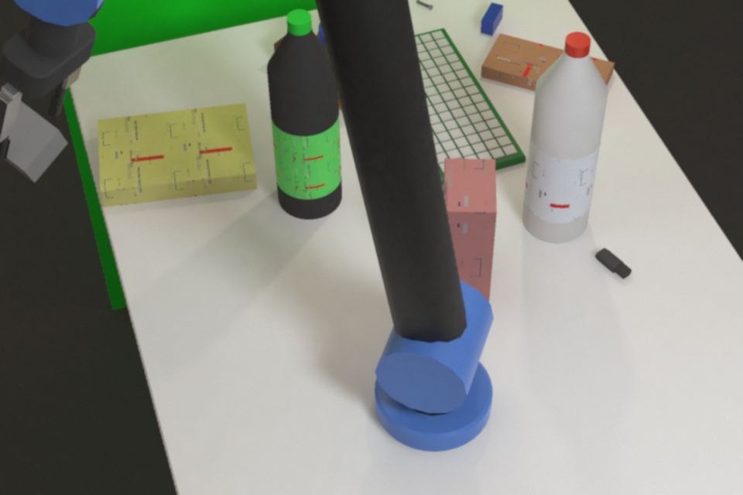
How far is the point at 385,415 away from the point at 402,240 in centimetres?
29.5

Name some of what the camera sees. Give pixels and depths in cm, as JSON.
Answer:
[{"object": "plug", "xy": [613, 263], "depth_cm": 179.2}, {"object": "box", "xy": [472, 218], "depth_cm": 164.5}]

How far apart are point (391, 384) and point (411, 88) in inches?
16.17

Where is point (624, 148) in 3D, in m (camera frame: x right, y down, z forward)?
(0.358, -0.139, 1.951)

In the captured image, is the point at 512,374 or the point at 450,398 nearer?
the point at 450,398

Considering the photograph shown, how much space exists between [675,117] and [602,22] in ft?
1.251

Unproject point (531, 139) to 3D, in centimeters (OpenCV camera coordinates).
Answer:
(20.2, -13.6, 174.5)

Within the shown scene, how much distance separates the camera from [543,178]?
1755mm

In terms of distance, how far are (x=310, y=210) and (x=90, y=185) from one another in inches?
35.87

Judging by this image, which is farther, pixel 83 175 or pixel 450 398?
pixel 83 175

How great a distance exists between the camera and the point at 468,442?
1.621 meters

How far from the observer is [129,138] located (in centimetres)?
193.1

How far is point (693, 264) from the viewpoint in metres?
1.807

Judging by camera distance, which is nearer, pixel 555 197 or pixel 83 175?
pixel 555 197

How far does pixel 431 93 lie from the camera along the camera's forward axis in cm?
200.7

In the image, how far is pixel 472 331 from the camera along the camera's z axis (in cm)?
154.5

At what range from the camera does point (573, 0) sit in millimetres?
3591

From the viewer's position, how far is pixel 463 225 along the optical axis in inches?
65.16
